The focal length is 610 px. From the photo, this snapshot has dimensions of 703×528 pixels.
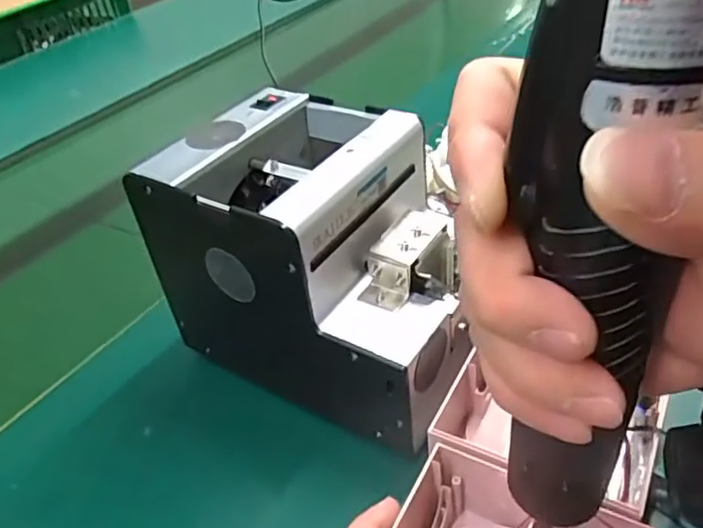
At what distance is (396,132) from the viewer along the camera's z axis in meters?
0.347

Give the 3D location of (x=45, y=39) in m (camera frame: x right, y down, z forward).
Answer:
(-0.586, -0.430, 1.173)

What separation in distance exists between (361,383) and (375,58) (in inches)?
27.69

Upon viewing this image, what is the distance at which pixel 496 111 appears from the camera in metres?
0.154

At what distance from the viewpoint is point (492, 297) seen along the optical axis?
5.91 inches

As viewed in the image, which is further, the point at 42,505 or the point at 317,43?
the point at 317,43

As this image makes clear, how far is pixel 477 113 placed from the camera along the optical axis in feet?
0.503

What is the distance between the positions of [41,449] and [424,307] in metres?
0.252

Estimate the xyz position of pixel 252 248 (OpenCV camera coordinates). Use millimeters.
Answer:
(-50, -8, 305)

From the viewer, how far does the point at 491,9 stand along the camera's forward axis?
1.111 m

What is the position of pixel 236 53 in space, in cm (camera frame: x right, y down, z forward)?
(-16.7, -30.6, 89.0)

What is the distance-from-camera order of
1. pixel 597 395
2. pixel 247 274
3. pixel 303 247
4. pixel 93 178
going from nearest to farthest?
1. pixel 597 395
2. pixel 303 247
3. pixel 247 274
4. pixel 93 178

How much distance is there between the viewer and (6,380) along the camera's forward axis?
48.2cm

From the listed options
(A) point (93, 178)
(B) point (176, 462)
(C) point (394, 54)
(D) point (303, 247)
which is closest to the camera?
(D) point (303, 247)

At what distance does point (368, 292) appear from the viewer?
1.104 ft

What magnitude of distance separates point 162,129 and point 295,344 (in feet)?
1.911

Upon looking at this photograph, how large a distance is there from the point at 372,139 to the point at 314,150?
0.081 metres

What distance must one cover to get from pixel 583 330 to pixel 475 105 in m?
0.061

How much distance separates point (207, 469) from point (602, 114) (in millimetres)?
307

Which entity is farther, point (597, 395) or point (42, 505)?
point (42, 505)

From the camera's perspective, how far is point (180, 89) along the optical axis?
850 mm

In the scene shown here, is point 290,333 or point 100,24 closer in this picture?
point 290,333

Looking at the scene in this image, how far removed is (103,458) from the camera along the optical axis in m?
0.366
